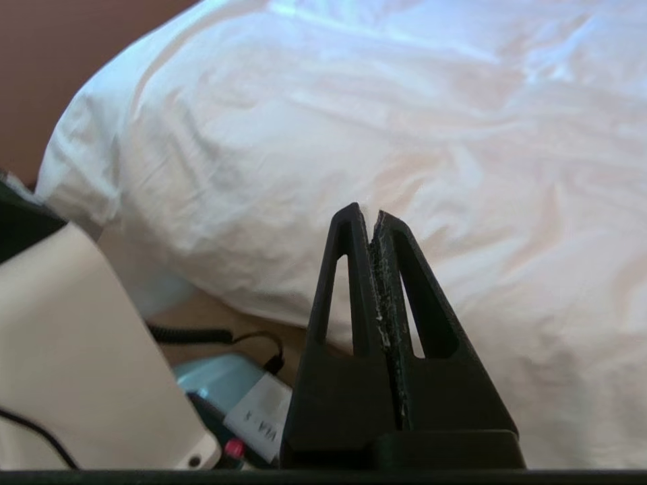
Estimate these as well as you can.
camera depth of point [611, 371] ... 35.4 centimeters
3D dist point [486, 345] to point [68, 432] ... 33.1 centimeters
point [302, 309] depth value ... 55.1 centimeters
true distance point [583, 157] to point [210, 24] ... 66.0 centimeters
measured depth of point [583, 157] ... 48.0 centimeters
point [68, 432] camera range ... 26.6 centimeters
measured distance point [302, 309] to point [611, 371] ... 33.3 centimeters
